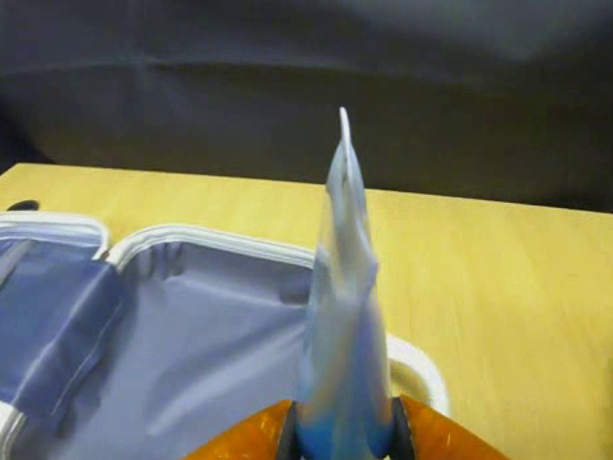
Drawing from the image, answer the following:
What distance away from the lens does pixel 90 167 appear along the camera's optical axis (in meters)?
0.589

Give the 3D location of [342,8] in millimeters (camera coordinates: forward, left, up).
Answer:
(412, -33, 282)

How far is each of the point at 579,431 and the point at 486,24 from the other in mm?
481

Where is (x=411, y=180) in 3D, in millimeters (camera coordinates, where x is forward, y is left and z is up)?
(546, -140, 75)

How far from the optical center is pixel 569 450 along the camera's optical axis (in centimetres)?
23.4

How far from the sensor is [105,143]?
0.559 metres

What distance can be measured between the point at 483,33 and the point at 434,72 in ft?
0.266

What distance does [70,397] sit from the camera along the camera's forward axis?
0.805 ft

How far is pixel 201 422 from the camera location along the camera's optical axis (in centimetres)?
25.9

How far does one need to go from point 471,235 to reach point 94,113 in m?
0.546

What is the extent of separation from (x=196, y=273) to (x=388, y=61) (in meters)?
0.338

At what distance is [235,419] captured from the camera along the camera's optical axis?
26.0cm

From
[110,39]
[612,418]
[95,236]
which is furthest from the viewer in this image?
[110,39]

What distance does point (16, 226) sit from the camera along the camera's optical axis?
366 mm

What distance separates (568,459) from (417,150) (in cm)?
43.2

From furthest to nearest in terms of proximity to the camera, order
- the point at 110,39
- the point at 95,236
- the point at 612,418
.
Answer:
the point at 110,39 → the point at 95,236 → the point at 612,418

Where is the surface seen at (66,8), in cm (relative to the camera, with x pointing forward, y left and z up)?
(42.9, 33.9, 33.5)

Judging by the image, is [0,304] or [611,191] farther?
[611,191]

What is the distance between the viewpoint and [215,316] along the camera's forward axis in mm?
346

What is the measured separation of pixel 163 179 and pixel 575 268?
0.557m

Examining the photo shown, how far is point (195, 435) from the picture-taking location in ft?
0.817

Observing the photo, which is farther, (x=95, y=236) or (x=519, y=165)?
(x=519, y=165)

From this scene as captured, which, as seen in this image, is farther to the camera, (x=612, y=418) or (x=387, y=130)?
(x=387, y=130)
